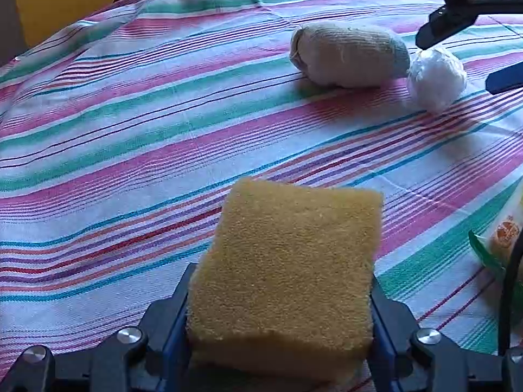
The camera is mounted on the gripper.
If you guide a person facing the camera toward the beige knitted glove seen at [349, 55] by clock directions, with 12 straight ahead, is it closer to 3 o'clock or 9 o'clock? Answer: 9 o'clock
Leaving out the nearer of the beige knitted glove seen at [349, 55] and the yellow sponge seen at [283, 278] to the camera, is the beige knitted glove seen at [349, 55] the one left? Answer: yes
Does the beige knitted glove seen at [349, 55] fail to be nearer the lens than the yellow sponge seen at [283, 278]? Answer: yes
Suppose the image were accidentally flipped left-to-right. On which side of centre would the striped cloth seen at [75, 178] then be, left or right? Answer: right
